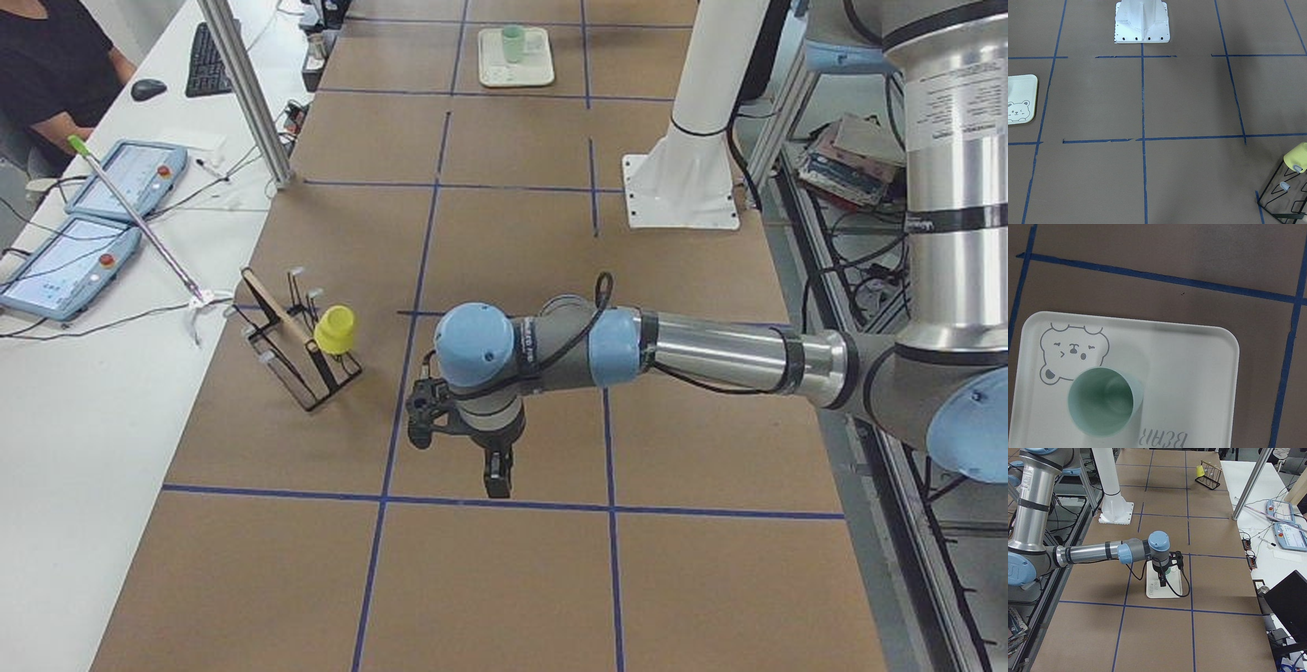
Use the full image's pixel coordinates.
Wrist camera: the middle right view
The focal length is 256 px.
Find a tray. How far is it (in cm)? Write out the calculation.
Pixel: (1191, 384)
Edges: (1014, 391), (1233, 411)
Size in pixels = √((1233 - 1014)² + (411 - 391)²) = 220 px
Actual size ≈ 30.7 cm
Distance from the camera = focal length × actual size / size in pixels = 256 × 30.7 / 220 = 35.7 cm
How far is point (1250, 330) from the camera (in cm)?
35.4
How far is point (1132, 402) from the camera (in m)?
0.36
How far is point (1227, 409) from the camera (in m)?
0.35
